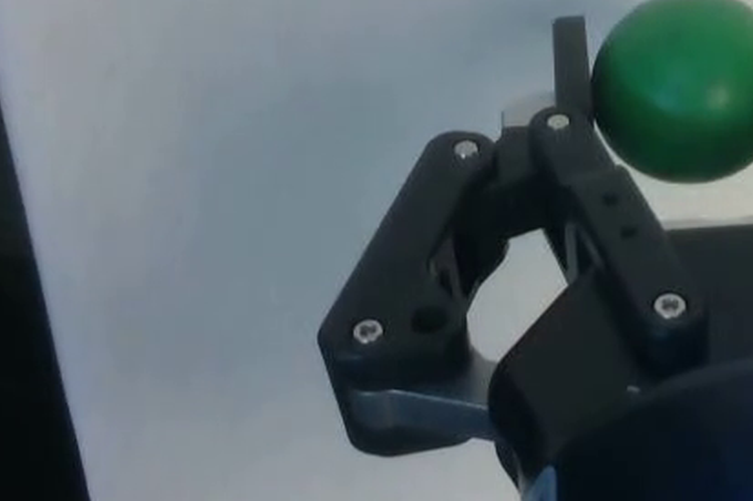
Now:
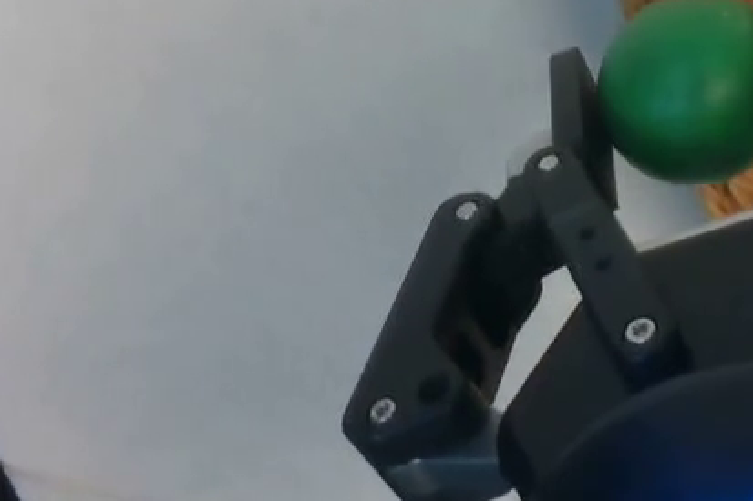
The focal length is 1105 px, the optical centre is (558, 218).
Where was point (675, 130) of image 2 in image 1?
moved
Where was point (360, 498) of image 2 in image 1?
out of view
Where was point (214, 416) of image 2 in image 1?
out of view
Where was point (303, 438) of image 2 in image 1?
out of view
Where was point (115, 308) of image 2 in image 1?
out of view
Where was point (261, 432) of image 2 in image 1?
out of view
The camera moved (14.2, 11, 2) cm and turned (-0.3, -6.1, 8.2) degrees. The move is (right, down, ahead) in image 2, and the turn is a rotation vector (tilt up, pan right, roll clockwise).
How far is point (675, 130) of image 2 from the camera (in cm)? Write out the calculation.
Same point in image 1: it moved, so can't triangulate
Depth ~ 20.0 cm
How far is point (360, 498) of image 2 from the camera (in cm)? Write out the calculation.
Same point in image 1: out of view, so can't triangulate
Depth ~ 53.7 cm
